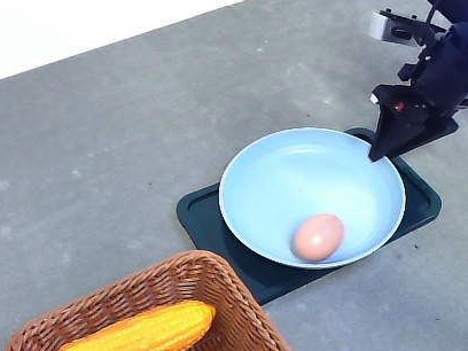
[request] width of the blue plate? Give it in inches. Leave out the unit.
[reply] 8
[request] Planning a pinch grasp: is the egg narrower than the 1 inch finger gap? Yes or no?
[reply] No
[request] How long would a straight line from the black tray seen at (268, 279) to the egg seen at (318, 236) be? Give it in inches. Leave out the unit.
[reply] 3
